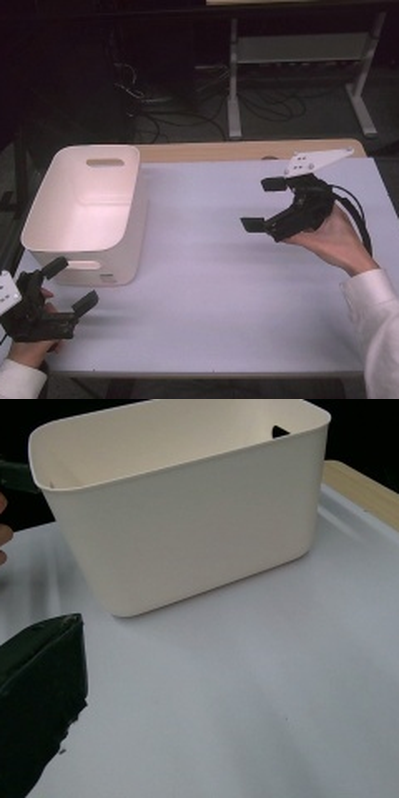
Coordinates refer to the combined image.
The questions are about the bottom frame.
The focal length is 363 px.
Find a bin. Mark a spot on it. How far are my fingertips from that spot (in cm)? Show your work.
Where the fingertips would meet: pixel (253, 619), depth ≈ 11.2 cm
Bin: pixel (182, 499), depth ≈ 29.4 cm
Forward = object depth − fingertip depth = 29.4 − 11.2 = 18.2 cm
Right of the fingertips ≈ -4.4 cm
Down from the fingertips ≈ -8.7 cm
Total distance = √(forward² + right² + down²) = √(18.2² + (-4.4)² + (-8.7)²) = 20.6 cm
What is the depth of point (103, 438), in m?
0.40
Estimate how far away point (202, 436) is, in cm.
45.3
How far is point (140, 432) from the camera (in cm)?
41.9
